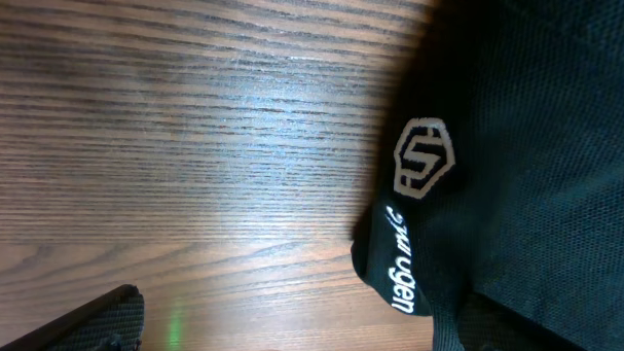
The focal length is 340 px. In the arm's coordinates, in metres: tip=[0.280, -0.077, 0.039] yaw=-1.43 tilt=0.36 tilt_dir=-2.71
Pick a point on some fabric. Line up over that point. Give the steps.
Fabric: pixel (515, 224)
Where the gripper would land: (287, 179)
Error right in the image ≈ 0.062 m
Error up in the image ≈ 0.017 m (measured parallel to the ground, though from here the point appears below the landing spot)
Image right, in the arm's axes = (cos(yaw), sin(yaw)) = (cos(-1.43), sin(-1.43)) = (0.140, -0.990)
Image up, in the arm's axes = (-sin(yaw), cos(yaw)) = (0.990, 0.140)
Move = error right × image right + error up × image up = 0.062 × (0.140, -0.990) + 0.017 × (0.990, 0.140) = (0.026, -0.059) m
Goal = tip + move = (0.280, -0.077) + (0.026, -0.059) = (0.306, -0.136) m
Distance to move = √(0.026² + (-0.059)²) = 0.064 m
Lined up to begin with (within 0.02 m)? 0.064 ≥ 0.02, so no
